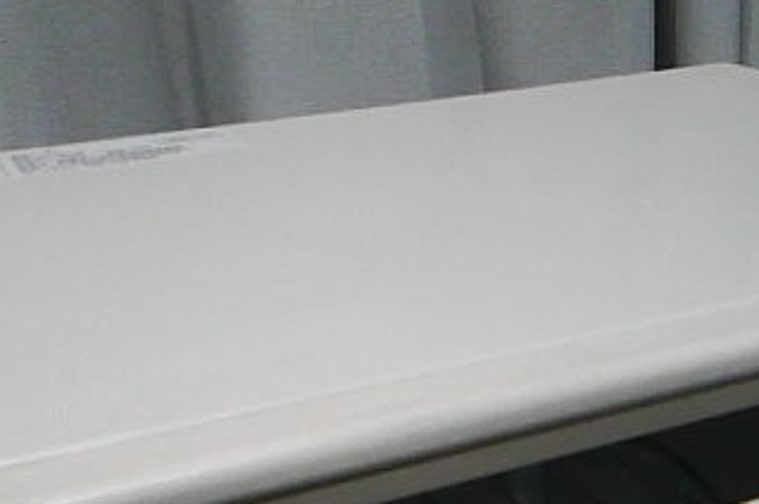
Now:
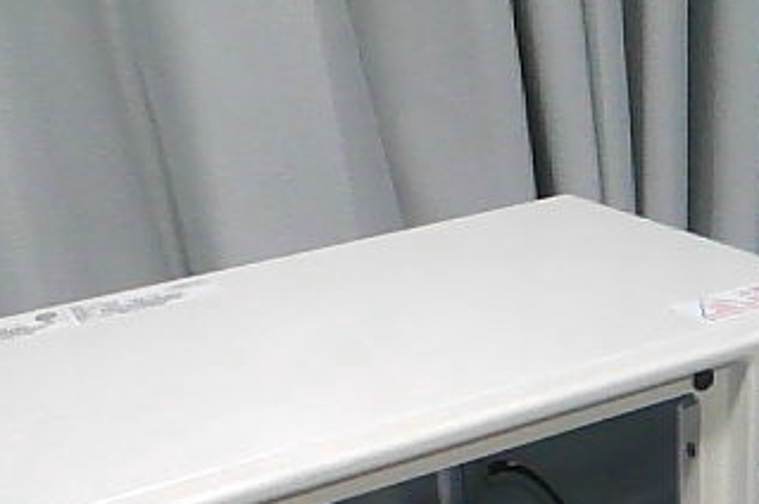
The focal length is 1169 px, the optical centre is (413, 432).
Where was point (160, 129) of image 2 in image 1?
out of view
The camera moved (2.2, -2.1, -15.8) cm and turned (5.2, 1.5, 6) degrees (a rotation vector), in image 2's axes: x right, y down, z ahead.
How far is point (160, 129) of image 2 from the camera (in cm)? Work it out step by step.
Same point in image 1: out of view, so can't triangulate
Depth by eye ≈ 62.3 cm
